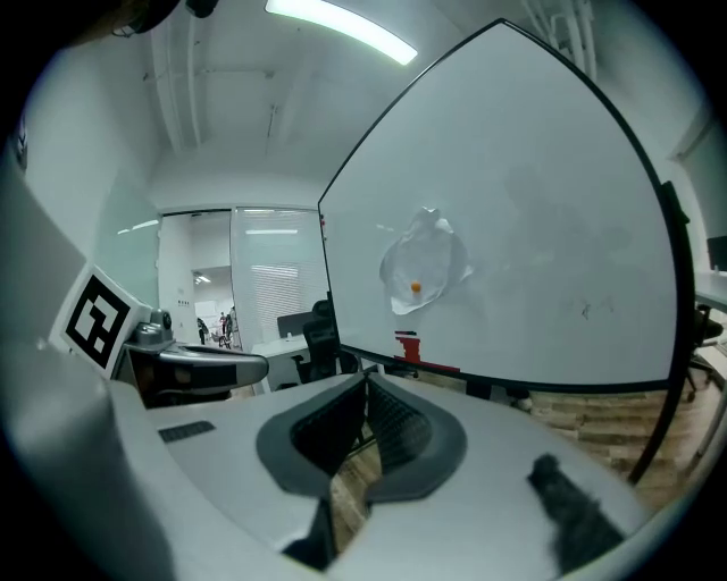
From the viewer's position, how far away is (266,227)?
191.5 centimetres

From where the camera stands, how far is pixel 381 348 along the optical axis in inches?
25.27

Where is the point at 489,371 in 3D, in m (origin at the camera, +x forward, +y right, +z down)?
(0.317, 0.278, 0.187)

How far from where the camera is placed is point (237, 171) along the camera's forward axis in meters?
1.72

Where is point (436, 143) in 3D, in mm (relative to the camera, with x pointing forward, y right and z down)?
(347, 184, -378)

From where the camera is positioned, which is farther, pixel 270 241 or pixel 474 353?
pixel 270 241

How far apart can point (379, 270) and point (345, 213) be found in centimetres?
36.5

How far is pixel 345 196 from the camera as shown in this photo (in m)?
0.73

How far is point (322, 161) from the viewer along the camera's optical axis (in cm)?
242.7

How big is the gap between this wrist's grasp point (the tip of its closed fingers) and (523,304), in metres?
0.34

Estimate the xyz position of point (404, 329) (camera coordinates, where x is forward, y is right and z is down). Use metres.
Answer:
(0.528, 0.124, 0.129)

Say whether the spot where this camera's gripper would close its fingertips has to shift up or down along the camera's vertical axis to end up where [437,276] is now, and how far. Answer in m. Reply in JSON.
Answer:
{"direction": "up", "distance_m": 0.085}

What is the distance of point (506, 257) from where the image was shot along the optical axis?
0.913 ft

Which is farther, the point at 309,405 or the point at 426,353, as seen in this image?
the point at 426,353

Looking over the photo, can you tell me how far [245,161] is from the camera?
5.805ft

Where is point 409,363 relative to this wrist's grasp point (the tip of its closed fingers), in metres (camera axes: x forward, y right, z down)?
(0.417, 0.149, 0.191)

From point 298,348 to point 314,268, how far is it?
3.607ft

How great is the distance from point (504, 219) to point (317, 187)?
2754 millimetres

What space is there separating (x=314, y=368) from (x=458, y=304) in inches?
51.65

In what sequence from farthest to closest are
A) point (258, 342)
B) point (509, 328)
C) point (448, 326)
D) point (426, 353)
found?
point (258, 342) → point (426, 353) → point (448, 326) → point (509, 328)

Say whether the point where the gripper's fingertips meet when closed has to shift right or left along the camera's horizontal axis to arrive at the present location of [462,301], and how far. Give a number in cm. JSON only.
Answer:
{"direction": "right", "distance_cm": 23.1}

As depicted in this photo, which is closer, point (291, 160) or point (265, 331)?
point (265, 331)

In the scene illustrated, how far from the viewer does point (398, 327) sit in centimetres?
55.3

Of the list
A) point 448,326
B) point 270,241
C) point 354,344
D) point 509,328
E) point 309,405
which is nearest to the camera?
point 309,405

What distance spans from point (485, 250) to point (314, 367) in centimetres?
142.6

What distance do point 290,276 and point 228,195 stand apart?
4.413 ft

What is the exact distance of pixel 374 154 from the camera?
54.3 centimetres
